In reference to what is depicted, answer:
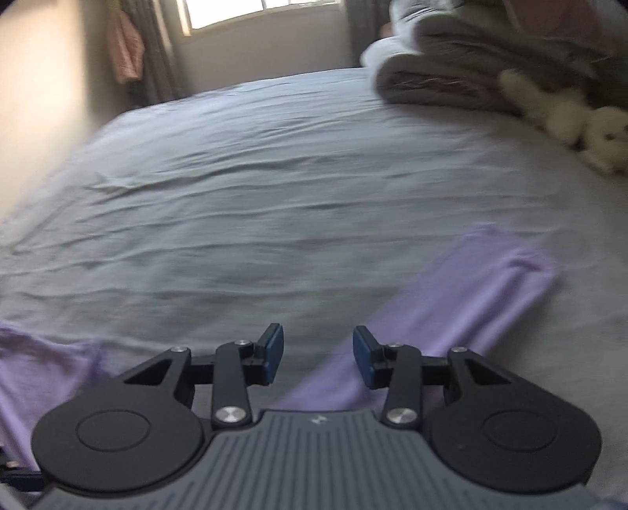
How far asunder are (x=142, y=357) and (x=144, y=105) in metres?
2.650

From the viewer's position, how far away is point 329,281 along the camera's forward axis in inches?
8.74

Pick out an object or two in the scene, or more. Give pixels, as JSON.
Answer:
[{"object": "garment", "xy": [39, 365]}, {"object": "window", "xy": [254, 7]}]

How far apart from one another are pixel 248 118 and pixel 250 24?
6.188ft

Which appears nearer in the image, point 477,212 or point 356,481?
point 356,481

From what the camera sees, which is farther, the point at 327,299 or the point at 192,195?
the point at 192,195

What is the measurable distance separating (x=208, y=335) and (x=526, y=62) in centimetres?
77.9

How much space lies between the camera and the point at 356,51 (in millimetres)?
1735

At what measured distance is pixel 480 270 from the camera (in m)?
0.207

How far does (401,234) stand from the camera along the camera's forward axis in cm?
25.1

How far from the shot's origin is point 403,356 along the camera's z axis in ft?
0.283

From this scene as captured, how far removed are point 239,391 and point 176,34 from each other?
2778 millimetres

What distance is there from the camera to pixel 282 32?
5.722ft

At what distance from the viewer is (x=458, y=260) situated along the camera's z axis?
0.219 meters

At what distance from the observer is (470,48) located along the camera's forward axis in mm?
439

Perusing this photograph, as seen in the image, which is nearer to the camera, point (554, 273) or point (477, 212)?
point (554, 273)

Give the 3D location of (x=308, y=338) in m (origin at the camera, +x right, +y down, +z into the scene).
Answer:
(-0.006, 0.051, 0.186)

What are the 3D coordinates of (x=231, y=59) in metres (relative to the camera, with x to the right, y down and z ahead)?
(-0.687, -1.629, 1.877)
